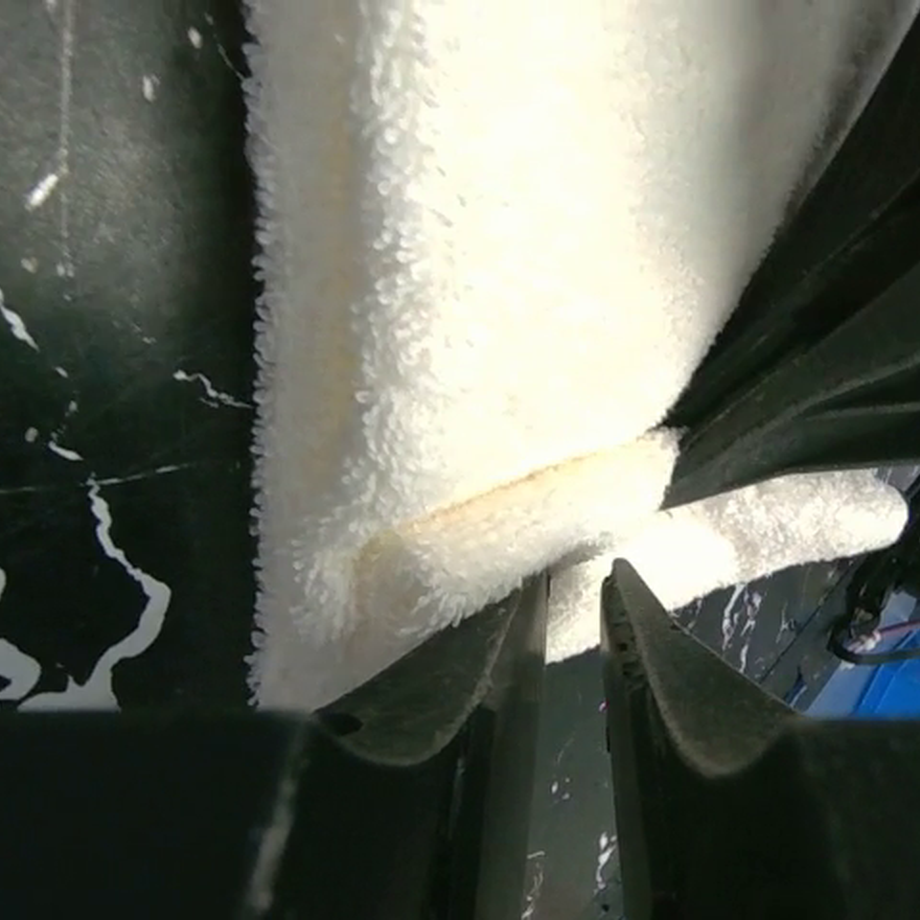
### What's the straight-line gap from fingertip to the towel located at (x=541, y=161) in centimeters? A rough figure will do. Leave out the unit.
7

